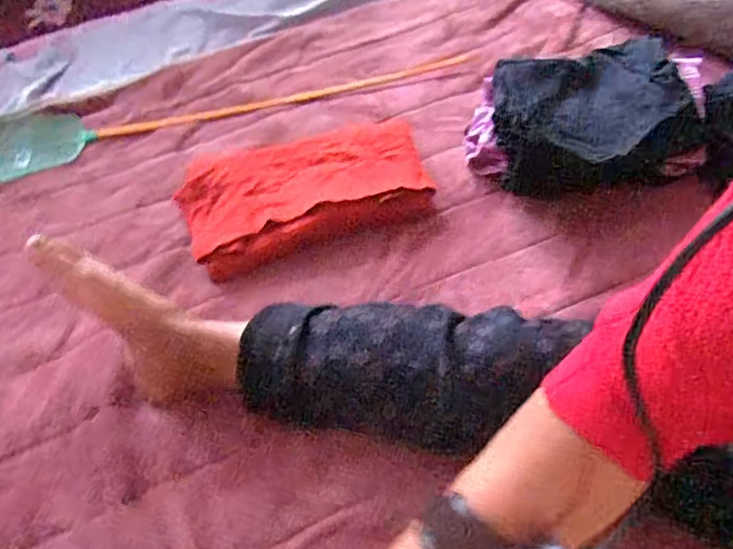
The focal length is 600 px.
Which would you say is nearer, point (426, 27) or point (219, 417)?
point (219, 417)

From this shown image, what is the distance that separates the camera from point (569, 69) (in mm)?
791

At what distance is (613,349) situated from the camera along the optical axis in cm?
33.7

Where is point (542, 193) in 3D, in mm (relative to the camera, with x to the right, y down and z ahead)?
(232, -107, 777)

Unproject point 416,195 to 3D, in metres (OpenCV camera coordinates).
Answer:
(0.065, -0.103, 0.771)

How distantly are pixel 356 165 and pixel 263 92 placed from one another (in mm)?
276

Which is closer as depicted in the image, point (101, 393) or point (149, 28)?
point (101, 393)

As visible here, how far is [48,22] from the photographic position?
4.083ft

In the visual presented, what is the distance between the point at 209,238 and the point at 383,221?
0.223 m

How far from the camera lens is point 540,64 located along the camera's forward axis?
2.663ft

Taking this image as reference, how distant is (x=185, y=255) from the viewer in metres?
0.776

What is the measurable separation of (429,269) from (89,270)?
14.73 inches

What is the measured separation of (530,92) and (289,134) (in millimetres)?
357

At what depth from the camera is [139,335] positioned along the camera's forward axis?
627 millimetres

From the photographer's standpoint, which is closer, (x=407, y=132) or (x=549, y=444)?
(x=549, y=444)

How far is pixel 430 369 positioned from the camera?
0.564 meters

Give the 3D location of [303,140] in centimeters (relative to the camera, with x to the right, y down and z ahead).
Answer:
(-9.1, -19.6, 88.1)

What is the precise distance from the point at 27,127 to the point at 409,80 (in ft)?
1.973

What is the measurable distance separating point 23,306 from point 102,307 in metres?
0.198

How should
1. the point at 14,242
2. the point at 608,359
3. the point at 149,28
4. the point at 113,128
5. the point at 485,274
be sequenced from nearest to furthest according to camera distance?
the point at 608,359, the point at 485,274, the point at 14,242, the point at 113,128, the point at 149,28

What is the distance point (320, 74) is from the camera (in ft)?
3.235

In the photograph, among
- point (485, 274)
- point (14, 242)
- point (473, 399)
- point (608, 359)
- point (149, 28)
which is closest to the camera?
point (608, 359)

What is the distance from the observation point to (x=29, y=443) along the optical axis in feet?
2.131
